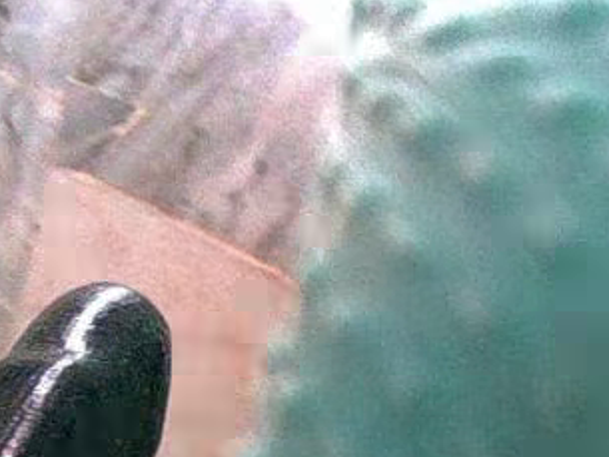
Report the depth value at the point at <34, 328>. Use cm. 8.9 cm
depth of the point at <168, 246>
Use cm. 75.1 cm
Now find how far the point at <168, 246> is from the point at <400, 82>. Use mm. 601 mm
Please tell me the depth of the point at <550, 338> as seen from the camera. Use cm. 13.3 cm
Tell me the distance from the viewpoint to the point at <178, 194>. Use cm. 78.9 cm
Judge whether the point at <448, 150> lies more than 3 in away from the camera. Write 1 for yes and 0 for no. 1
